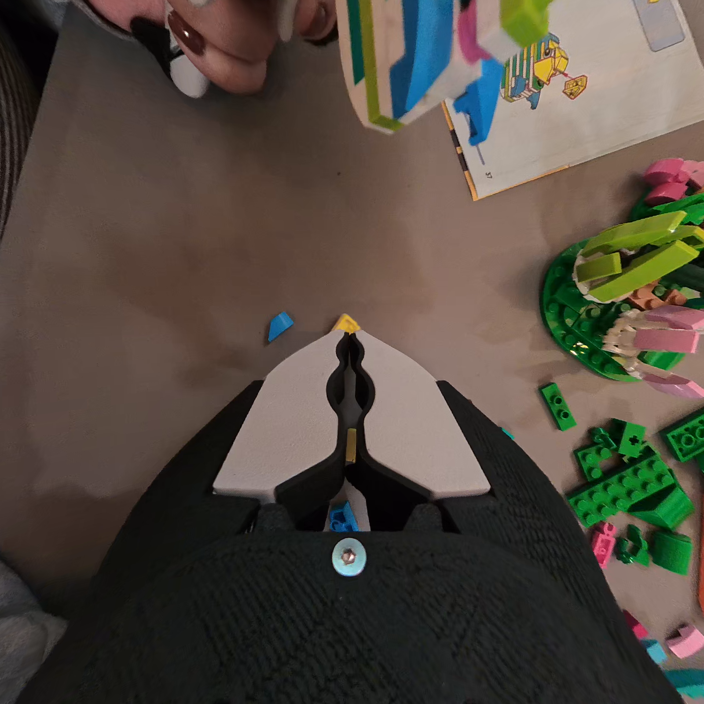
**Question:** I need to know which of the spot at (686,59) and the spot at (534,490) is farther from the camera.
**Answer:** the spot at (686,59)

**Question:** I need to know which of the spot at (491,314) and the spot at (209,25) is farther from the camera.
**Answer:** the spot at (491,314)

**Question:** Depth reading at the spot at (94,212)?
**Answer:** about 15.1 centimeters

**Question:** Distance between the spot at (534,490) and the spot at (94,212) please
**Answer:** about 21.7 centimeters

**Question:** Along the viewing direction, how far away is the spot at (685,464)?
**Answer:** about 15.3 centimeters

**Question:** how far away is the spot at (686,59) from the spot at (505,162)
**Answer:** about 10.4 centimeters

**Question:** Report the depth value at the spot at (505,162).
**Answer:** about 15.0 centimeters

